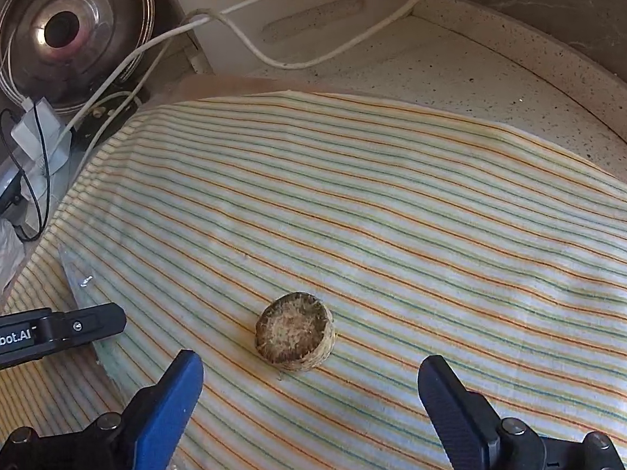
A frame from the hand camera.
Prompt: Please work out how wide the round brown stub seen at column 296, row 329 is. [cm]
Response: Somewhere near 3.5 cm.

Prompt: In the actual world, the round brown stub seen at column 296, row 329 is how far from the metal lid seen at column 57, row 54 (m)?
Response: I get 0.567 m.

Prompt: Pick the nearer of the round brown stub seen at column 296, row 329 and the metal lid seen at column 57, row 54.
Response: I'd say the round brown stub.

